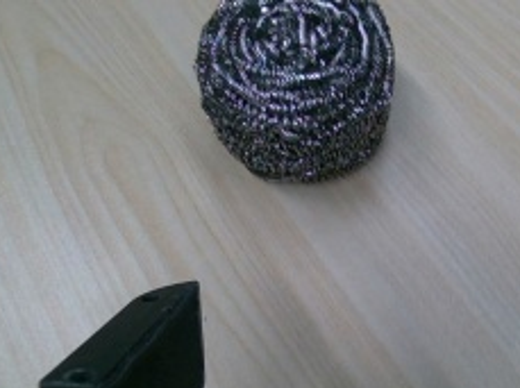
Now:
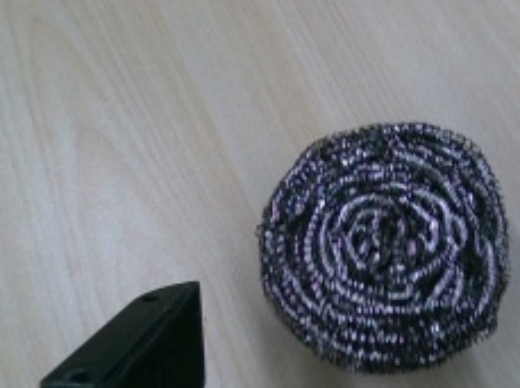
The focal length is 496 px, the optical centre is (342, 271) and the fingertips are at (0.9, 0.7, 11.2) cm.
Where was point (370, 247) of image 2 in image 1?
[280, 38]
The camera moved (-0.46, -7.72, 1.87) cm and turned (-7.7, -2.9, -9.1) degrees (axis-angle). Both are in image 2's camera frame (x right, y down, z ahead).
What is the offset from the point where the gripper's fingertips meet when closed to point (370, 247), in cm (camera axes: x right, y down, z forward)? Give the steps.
Same point in image 1: (280, 38)
Lens distortion: small
Without the rotation = (280, 38) rotated by (7.7, 2.9, 9.1) degrees = (347, -54)
Disparity in y = -54 - 247 = -301 px
Pixels from centre = -54 - 271 = -325 px
Depth = (focal length * move down - pixels from centre * move ahead) / disparity = (496 * (-7.72) - (-325) * 1.87) / (-301) = (-3829.12 - (-607.75)) / (-301) = -3221.37 / (-301) = 10.7 cm
Right of the camera = (x - centre x) * depth / focal length = (370 - 342) * 10.7 / 496 = 0.6 cm
Down from the camera = (y - centre y) * depth / focal length = (247 - 271) * 10.7 / 496 = -0.5 cm
Offset = (right, down, depth) - fingertips = (0.6, -0.5, 10.7) - (0.9, 0.7, 11.2) = (-0.3, -1.2, -0.5) cm
Between the fingers? maybe
